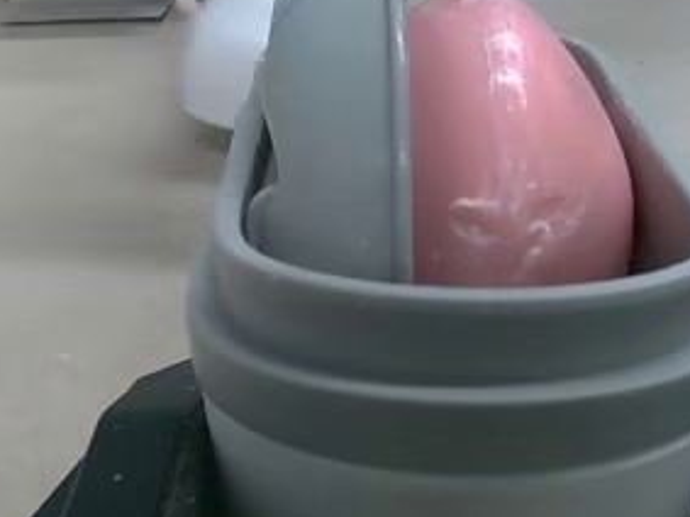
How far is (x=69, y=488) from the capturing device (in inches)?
2.71

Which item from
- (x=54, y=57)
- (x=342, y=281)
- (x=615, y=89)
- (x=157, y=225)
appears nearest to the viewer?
(x=342, y=281)

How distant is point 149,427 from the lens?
74 mm

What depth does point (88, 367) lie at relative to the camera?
194 millimetres

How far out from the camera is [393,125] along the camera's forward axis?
2.82 inches

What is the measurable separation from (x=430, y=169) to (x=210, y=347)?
0.022 metres

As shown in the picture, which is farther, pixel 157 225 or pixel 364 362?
pixel 157 225

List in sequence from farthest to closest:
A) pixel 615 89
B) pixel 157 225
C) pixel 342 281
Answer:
1. pixel 157 225
2. pixel 615 89
3. pixel 342 281

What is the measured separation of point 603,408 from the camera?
6.2 centimetres

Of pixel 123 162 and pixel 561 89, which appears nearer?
pixel 561 89

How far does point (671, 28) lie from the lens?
335 mm

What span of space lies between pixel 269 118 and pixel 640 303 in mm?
32

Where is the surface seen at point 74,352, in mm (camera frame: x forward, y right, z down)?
(198, -55, 19)

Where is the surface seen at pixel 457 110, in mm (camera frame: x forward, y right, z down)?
(78, 9, -12)

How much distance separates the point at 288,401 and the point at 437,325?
0.040 ft

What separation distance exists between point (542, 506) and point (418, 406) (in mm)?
12

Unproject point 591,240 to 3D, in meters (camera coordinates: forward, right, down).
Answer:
(0.076, 0.020, -0.001)

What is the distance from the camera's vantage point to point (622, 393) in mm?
62

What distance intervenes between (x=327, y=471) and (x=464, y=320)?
15mm

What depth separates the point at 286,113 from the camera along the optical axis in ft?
0.246

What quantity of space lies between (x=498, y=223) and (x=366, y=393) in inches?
0.75

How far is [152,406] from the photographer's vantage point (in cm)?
7.7

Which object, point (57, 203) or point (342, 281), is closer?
point (342, 281)
